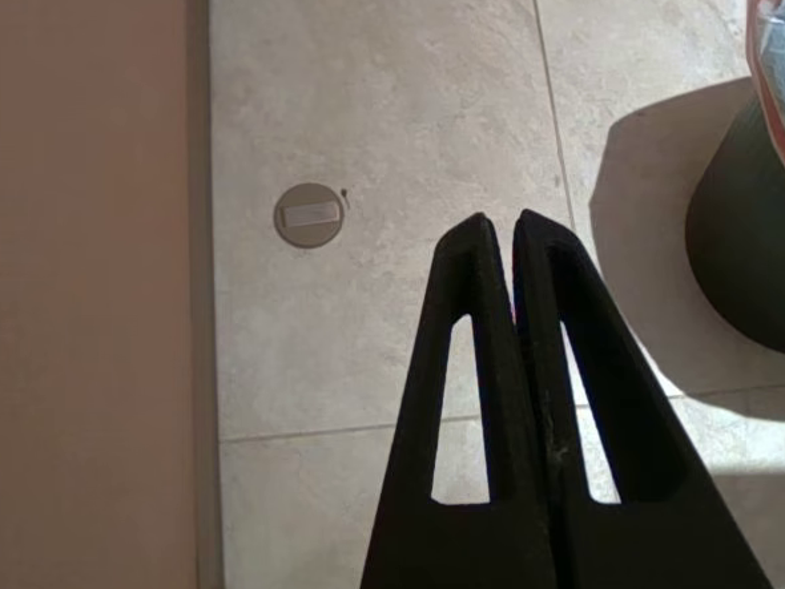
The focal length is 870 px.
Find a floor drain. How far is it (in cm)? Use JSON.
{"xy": [312, 208], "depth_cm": 73.2}
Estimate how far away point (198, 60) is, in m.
0.73
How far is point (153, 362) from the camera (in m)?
0.53
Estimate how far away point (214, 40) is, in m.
0.79
